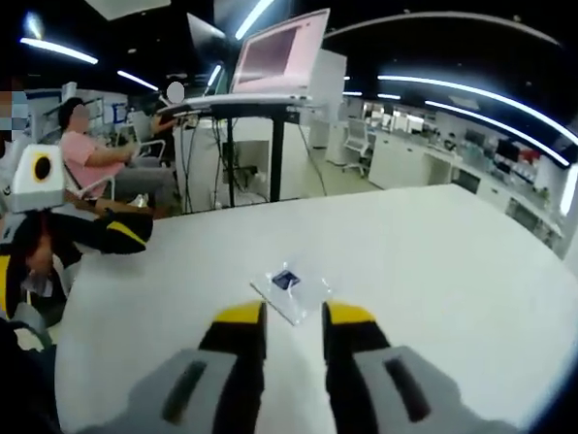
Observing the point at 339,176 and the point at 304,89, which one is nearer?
the point at 304,89

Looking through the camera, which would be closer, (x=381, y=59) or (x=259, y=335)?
(x=259, y=335)

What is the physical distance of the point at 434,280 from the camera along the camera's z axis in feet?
0.66

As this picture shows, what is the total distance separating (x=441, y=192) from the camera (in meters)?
0.53

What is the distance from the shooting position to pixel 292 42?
354 millimetres

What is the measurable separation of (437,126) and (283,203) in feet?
17.07

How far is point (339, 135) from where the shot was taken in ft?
10.61

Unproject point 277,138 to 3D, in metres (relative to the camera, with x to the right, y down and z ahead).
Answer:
(-0.035, -0.240, 0.591)

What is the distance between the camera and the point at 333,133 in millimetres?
3359

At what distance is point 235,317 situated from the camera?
3.55 inches

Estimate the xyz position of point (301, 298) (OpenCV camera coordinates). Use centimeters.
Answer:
(1.1, 7.7, 18.3)

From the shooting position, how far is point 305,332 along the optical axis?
5.90 inches

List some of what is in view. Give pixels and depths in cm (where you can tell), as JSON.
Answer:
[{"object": "pink shirt", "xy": [78, 150]}, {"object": "white tabletop", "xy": [448, 266], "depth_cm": 22.4}, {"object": "raised monitor", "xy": [278, 57], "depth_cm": 39.0}, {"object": "dark insert", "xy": [289, 283], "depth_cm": 19.7}]

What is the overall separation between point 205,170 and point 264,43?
4.213 feet

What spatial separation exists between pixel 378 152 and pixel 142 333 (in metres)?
2.94

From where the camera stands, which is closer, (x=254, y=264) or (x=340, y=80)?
(x=254, y=264)

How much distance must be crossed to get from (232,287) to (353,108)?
5.39m

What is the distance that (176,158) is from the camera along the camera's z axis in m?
1.43
